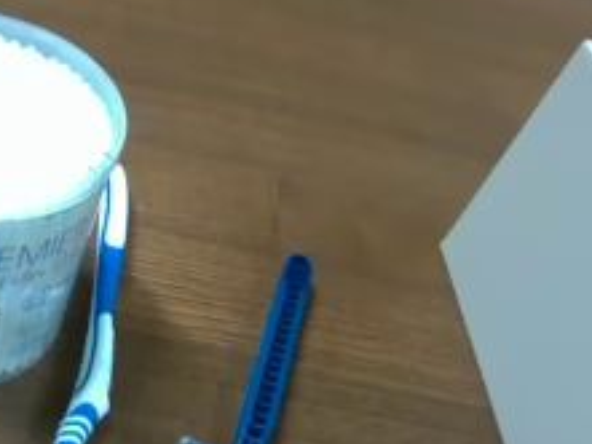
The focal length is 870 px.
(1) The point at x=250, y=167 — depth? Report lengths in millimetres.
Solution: Around 376 mm.
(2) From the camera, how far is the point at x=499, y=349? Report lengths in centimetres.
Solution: Maybe 32.8 cm.
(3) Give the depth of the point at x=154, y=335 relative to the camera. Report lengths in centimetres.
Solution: Roughly 29.0 cm from the viewpoint.
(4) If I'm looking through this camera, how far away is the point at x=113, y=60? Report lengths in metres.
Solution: Its depth is about 0.398 m.
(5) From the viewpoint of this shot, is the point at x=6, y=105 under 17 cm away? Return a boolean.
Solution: false
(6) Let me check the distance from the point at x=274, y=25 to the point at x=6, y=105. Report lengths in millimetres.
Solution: It comes to 266 mm.
